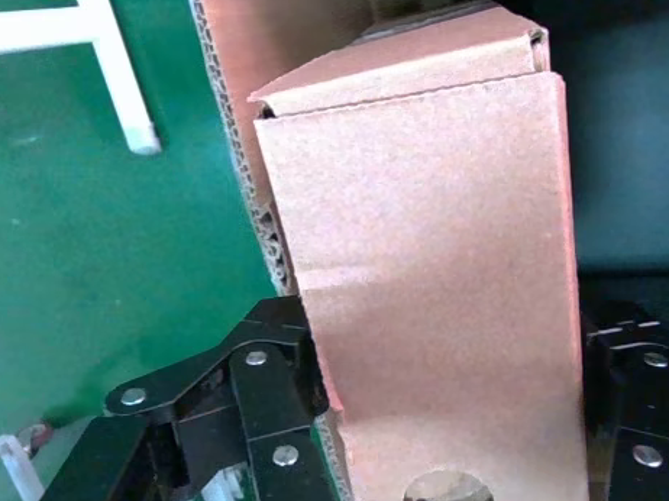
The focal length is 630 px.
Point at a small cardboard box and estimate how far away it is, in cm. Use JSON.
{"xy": [413, 141], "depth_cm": 11.2}
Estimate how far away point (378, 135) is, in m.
0.113
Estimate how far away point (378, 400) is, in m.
0.136
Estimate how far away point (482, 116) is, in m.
0.109
